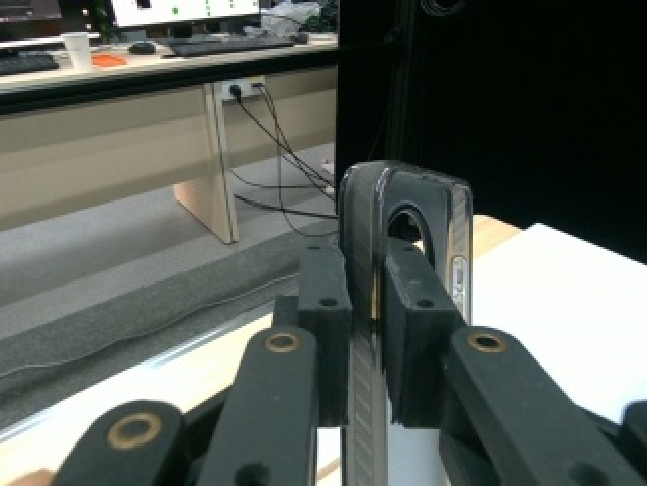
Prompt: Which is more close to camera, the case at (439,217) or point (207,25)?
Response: case at (439,217)

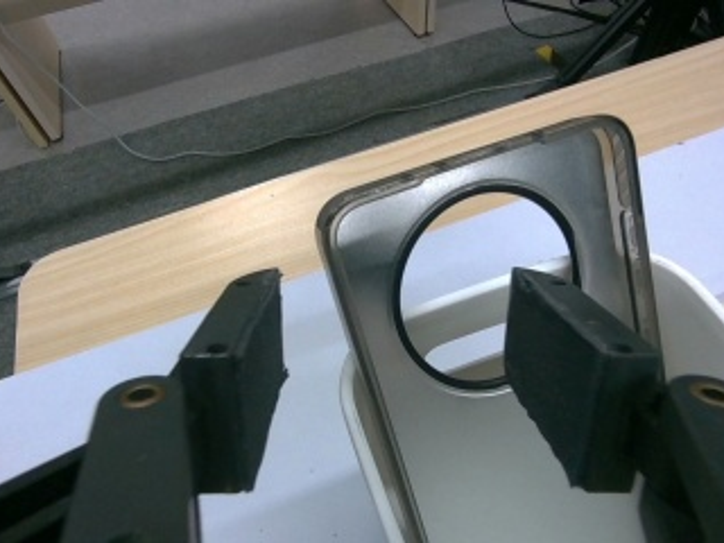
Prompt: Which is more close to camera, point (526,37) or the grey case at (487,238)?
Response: grey case at (487,238)

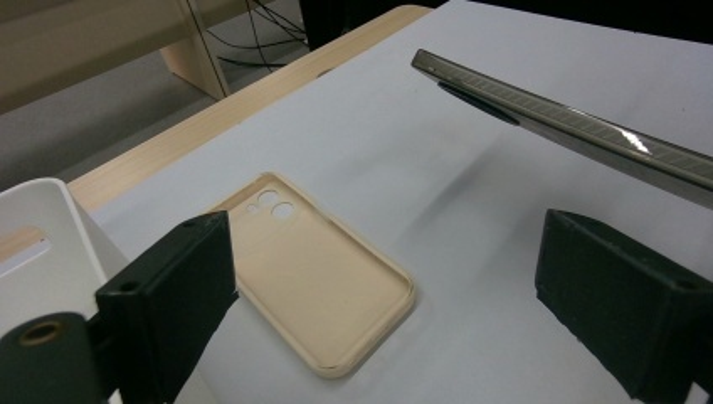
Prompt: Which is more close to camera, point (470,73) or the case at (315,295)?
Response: point (470,73)

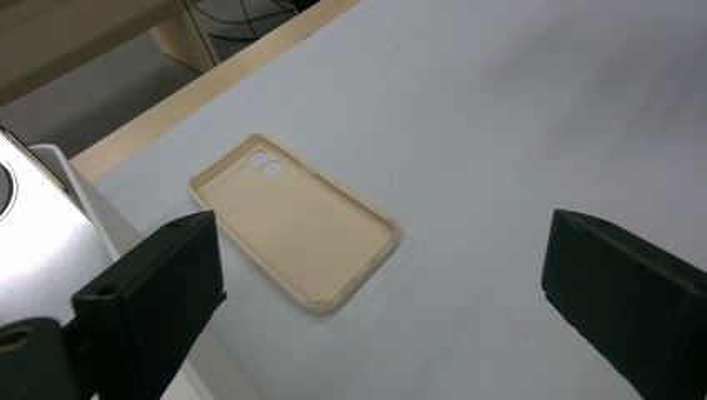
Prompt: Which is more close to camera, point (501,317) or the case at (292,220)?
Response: point (501,317)

